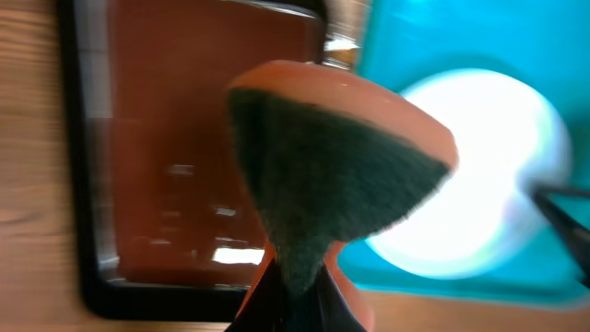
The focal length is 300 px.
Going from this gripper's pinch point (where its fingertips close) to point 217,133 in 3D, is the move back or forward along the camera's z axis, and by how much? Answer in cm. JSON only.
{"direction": "forward", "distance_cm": 15.4}

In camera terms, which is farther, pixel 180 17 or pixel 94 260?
pixel 94 260

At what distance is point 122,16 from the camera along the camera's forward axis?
0.717 ft

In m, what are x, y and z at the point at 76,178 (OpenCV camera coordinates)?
(-0.185, 0.010, 0.249)

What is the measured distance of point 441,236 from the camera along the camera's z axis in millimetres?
296

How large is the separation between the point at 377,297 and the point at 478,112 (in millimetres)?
207

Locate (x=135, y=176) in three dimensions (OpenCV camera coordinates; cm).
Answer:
(-13.6, 0.8, 25.2)

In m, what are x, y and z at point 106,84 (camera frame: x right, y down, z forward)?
(-0.148, -0.064, 0.230)

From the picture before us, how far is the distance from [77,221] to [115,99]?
0.12 metres

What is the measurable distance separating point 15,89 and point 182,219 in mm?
161

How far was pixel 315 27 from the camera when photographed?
0.23 meters

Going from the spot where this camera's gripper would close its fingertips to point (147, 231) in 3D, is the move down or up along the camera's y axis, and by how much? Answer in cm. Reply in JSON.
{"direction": "down", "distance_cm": 2.4}

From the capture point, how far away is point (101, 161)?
246 mm

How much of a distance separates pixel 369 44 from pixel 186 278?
0.26 m

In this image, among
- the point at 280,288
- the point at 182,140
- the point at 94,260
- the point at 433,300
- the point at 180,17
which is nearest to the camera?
the point at 280,288

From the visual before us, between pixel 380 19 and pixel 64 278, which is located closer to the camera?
pixel 380 19

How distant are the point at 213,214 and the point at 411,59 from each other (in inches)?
8.51

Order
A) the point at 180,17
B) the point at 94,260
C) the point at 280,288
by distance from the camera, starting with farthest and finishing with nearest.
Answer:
the point at 94,260 > the point at 180,17 > the point at 280,288

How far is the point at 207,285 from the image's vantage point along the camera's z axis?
286 millimetres

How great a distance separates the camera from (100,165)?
0.25 m

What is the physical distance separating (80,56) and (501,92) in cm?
34.7

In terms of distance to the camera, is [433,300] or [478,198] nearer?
[478,198]

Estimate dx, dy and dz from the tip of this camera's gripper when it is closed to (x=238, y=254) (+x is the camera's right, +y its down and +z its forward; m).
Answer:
(-0.054, 0.048, 0.185)

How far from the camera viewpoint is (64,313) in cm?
28.3

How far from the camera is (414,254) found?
0.30m

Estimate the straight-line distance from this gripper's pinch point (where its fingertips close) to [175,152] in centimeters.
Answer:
19.0

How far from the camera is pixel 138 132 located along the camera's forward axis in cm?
24.2
